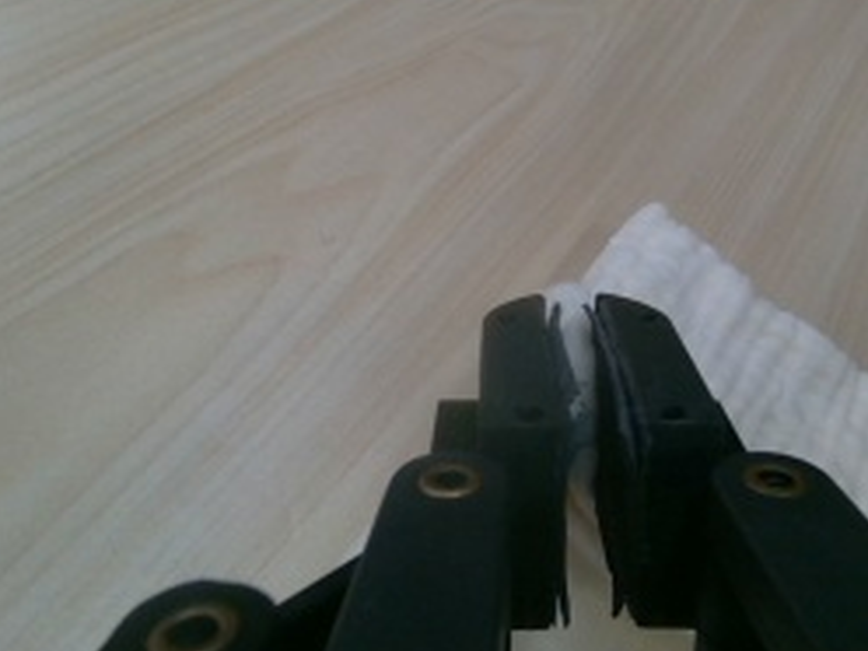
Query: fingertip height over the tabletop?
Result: About 6.7 centimetres
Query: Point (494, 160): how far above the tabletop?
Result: About 0.0 centimetres
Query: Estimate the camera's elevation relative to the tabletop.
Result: About 15.8 centimetres
